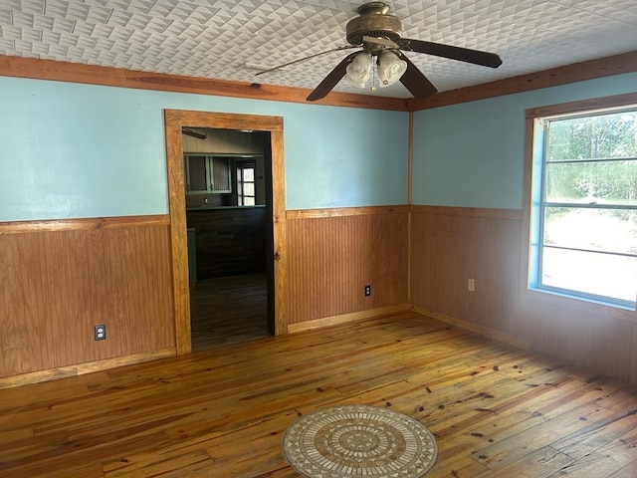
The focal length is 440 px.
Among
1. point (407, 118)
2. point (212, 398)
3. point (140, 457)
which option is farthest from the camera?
point (407, 118)

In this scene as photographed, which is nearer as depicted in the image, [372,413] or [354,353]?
[372,413]

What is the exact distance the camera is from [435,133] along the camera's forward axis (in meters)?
4.70

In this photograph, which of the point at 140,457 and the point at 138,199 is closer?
the point at 140,457

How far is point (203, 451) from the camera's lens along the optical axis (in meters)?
2.45

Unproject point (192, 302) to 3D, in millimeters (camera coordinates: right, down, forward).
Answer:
(-1588, 797, 5605)

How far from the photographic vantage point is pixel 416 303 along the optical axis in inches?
200

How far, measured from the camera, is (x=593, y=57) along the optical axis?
10.6 ft

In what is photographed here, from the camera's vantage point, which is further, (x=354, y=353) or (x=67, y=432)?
(x=354, y=353)

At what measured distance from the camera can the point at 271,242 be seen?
4270 millimetres

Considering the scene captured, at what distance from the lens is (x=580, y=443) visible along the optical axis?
2.49 m

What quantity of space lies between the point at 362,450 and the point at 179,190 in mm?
2490

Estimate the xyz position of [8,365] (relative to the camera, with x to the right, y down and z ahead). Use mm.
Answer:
(-2257, 924, 3234)

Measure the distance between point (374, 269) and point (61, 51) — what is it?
11.2 ft

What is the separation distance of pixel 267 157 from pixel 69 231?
1.79 m

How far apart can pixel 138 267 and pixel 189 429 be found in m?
1.49

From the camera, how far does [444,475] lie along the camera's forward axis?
222 centimetres

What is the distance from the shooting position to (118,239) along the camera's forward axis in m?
3.54

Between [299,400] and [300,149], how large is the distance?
2347 millimetres

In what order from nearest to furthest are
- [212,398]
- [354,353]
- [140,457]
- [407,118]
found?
1. [140,457]
2. [212,398]
3. [354,353]
4. [407,118]

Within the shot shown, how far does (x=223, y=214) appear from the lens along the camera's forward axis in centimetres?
714

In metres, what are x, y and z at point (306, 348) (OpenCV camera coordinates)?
(-0.11, 0.98, 3.99)

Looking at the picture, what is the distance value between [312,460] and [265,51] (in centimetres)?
257
